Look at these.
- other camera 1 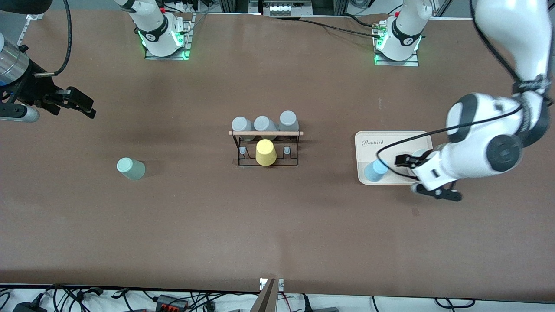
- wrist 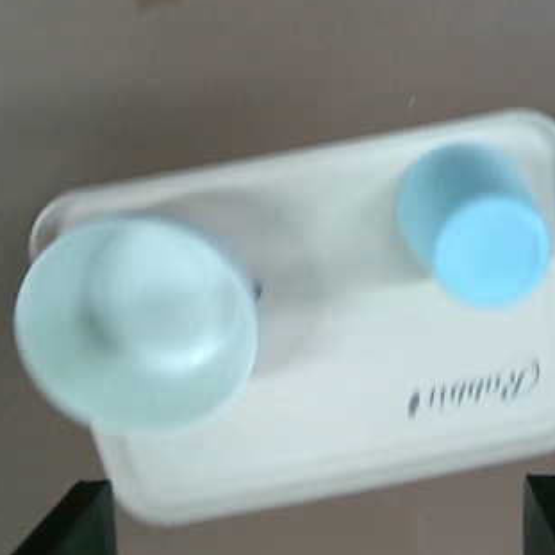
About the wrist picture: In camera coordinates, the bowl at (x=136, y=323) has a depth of 0.394 m.
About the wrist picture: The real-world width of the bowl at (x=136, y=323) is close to 0.120 m.
